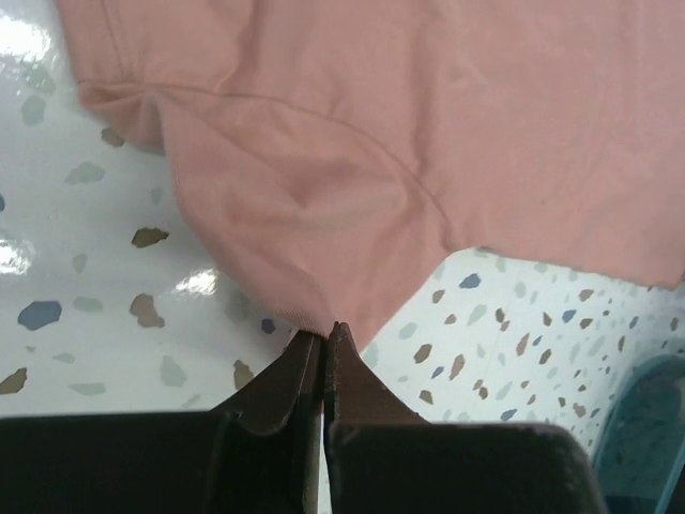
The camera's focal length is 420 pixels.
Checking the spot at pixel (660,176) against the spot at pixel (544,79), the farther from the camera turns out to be the spot at pixel (660,176).
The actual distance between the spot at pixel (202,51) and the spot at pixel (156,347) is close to 14 cm.
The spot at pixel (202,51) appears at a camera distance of 18 cm.
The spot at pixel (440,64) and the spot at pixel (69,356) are 24 cm apart.
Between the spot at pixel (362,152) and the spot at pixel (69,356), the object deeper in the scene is the spot at pixel (362,152).
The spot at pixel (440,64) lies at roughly 23 cm from the camera.
